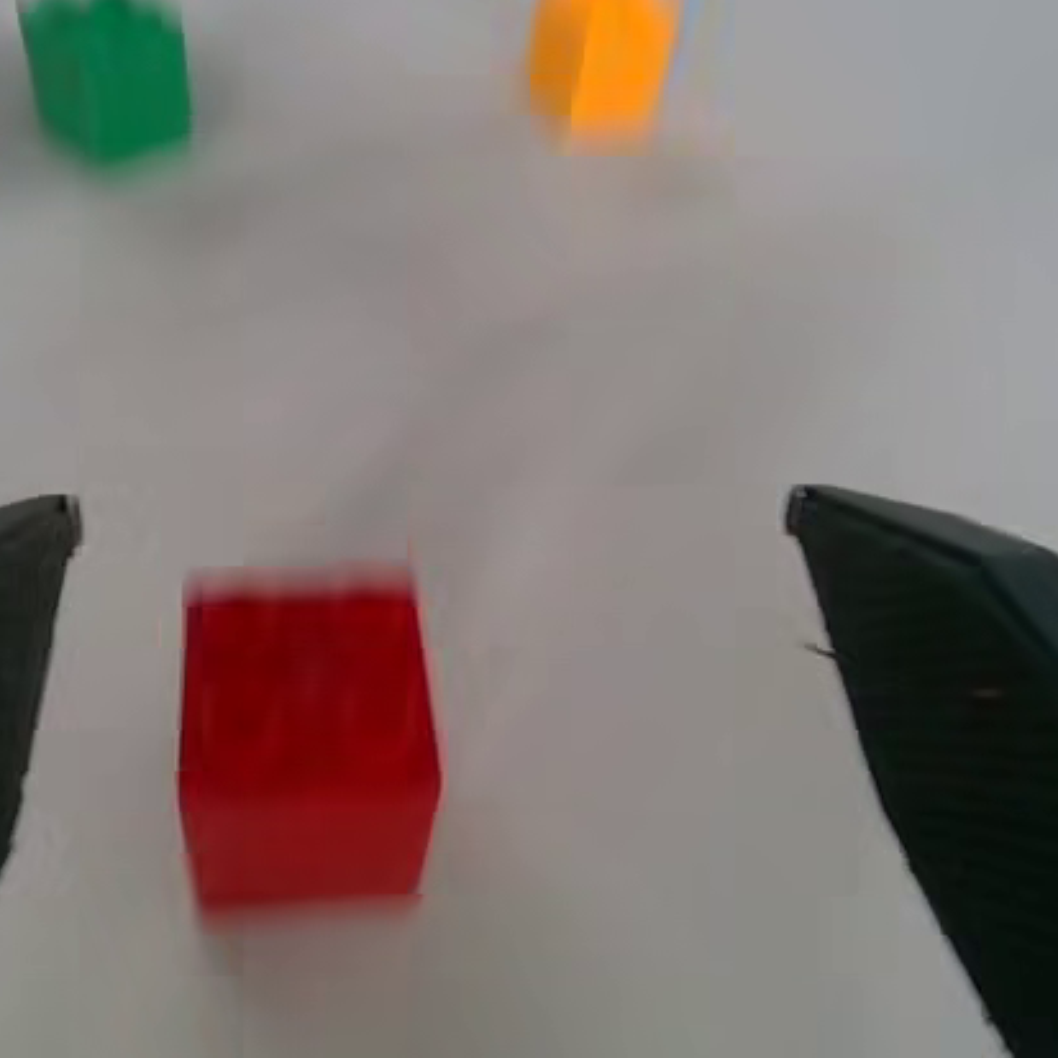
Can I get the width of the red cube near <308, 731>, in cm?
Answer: 3.1 cm
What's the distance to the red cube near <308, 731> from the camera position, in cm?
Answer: 12.2 cm
